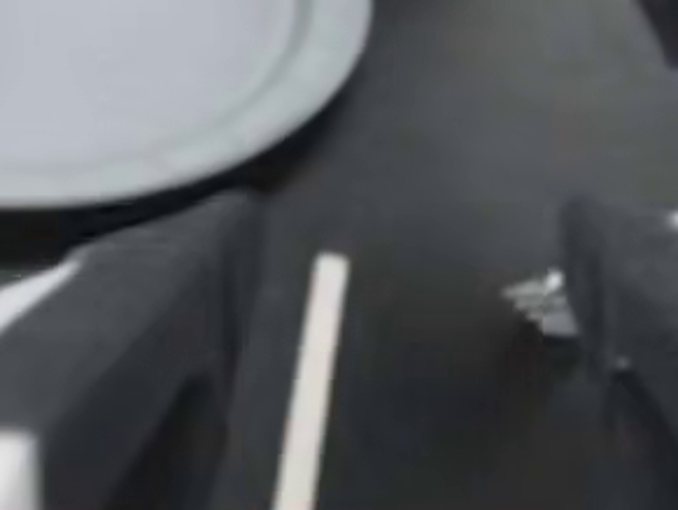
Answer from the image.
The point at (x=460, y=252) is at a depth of 0.492 m.
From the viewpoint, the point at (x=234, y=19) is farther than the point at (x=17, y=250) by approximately 0.091 m.
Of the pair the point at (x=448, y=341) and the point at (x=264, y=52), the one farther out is the point at (x=264, y=52).
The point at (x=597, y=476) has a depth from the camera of 0.440 m.
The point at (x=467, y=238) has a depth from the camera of 0.497 m.
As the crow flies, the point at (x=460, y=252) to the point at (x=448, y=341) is 0.040 m.
